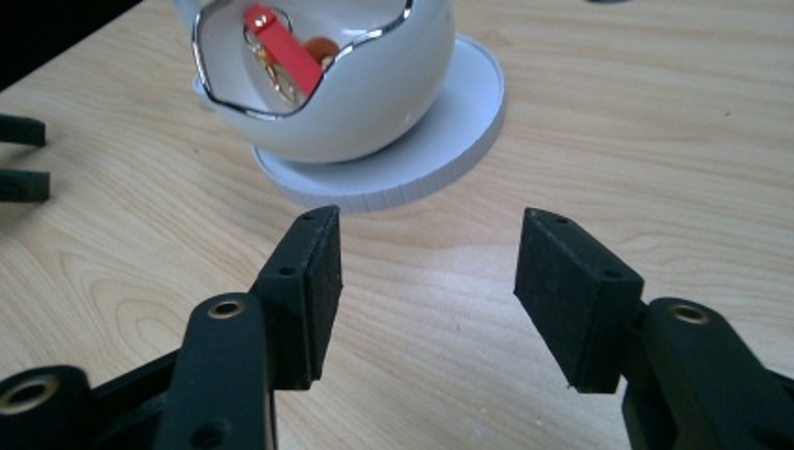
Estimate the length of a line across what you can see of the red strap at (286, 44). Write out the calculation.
True size ≈ 1.7 cm
Edges: (272, 57), (294, 37)
Size in pixels = √((294 − 272)² + (57 − 37)²) = 30 px
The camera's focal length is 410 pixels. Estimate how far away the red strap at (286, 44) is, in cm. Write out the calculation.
Distance = focal length × true size ÷ size in pixels = 410 × 1.7 ÷ 30 = 23.2 cm
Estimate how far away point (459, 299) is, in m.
0.184
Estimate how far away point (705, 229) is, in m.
0.178
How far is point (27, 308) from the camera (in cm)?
24.2
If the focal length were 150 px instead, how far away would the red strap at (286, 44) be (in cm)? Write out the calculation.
Distance = focal length × true size ÷ size in pixels = 150 × 1.7 ÷ 30 = 8.5 cm
